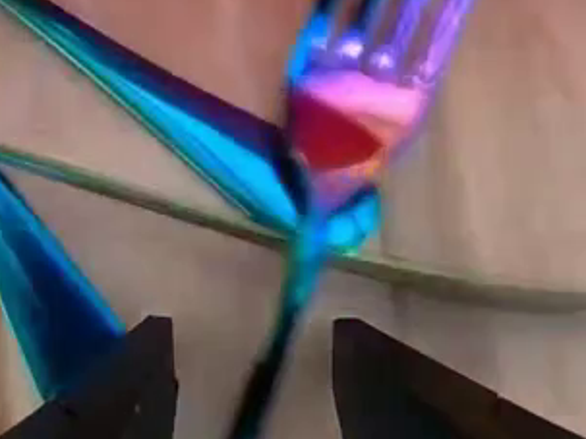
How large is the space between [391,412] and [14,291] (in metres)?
0.059

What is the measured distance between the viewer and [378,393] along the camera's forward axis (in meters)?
0.087

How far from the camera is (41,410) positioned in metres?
0.065

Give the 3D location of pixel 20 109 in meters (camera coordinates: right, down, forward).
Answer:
(-0.046, -0.019, 0.100)

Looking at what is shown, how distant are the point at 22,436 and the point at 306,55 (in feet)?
0.259

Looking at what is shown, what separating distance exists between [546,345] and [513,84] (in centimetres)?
4.7

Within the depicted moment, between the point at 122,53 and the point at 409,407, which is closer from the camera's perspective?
the point at 409,407

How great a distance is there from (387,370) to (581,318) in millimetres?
47

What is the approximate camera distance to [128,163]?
10.3 cm

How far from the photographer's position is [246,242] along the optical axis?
104mm

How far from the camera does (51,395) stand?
0.302ft

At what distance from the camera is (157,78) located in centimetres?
10.5

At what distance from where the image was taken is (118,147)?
0.337 ft

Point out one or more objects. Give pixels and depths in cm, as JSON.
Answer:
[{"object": "fork", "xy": [360, 103], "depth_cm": 11.2}]

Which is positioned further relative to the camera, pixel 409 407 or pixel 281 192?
pixel 281 192

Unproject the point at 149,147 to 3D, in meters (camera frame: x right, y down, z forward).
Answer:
(-0.024, -0.012, 0.104)

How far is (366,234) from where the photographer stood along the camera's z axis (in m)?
0.109
